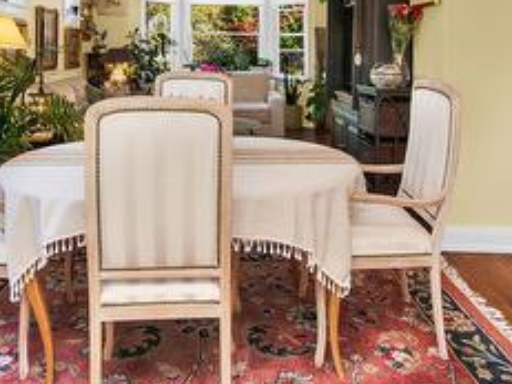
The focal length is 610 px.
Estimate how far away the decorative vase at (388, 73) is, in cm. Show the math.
Opposite edges: (369, 75), (406, 75)
Real size ≈ 24.6 cm
Apparent size = 406 - 369 = 37 px
Depth = focal length * real size / apparent size = 610 * 24.6 / 37 = 405.6 cm
